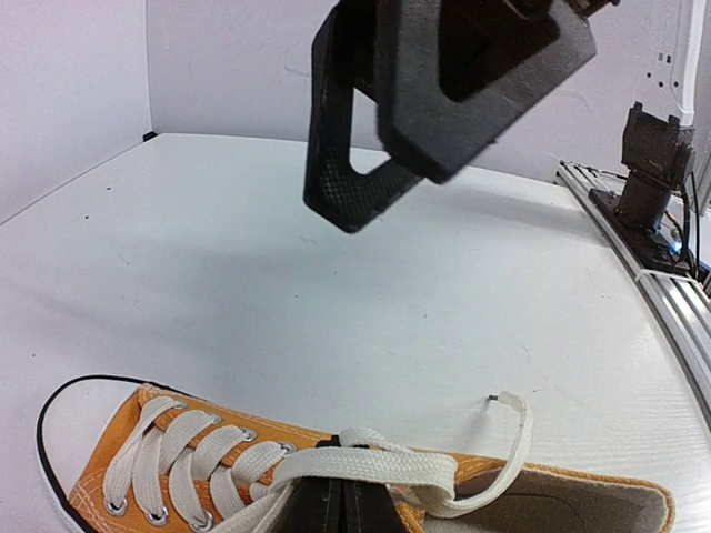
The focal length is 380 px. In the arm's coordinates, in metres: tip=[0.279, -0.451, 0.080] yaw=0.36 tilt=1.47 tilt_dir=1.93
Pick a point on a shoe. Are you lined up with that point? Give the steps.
Shoe: at (139, 455)
Going straight down, the gripper lands at: (337, 532)
Error right in the picture ≈ -0.072 m
Error up in the picture ≈ 0.002 m
Picture right, in the arm's axes = (cos(yaw), sin(yaw)) = (cos(0.36), sin(0.36)) = (0.936, 0.352)
Picture up, in the arm's axes = (-sin(yaw), cos(yaw)) = (-0.352, 0.936)
Move = error right × picture right + error up × picture up = -0.072 × (0.936, 0.352) + 0.002 × (-0.352, 0.936) = (-0.068, -0.023) m
New position = tip + move = (0.279, -0.451) + (-0.068, -0.023) = (0.211, -0.474) m
Distance to move = √((-0.068)² + (-0.023)²) = 0.072 m
Lined up (within 0.02 m)? 0.072 ≥ 0.02, so no
